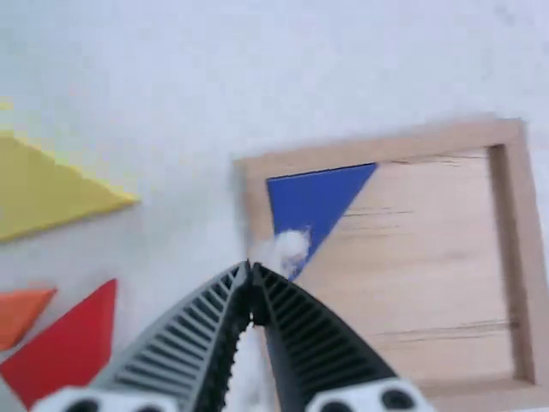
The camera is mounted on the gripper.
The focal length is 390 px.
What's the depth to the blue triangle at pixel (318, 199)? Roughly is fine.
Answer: About 17 cm
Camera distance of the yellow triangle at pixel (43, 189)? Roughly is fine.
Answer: About 18 cm
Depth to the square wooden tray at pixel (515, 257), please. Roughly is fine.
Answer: About 17 cm
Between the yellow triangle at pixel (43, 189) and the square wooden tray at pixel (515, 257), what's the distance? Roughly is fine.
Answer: About 21 cm
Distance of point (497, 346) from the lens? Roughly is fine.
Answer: About 17 cm
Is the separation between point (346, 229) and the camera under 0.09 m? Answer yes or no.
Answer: No
